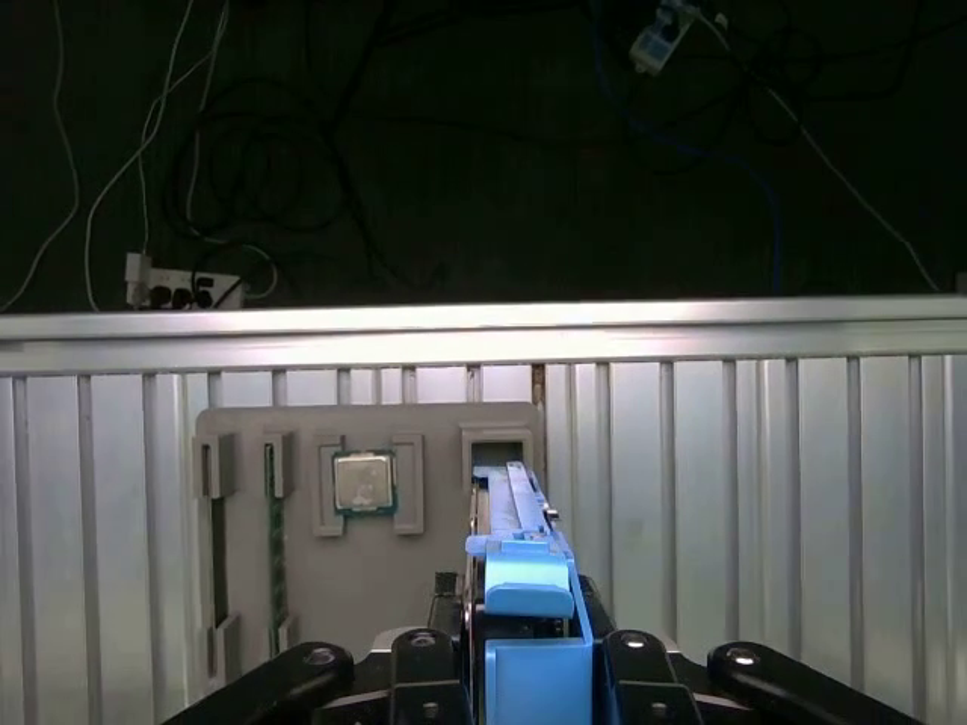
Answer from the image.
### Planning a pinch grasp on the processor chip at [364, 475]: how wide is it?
3.4 cm

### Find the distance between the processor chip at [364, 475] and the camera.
34.9 cm

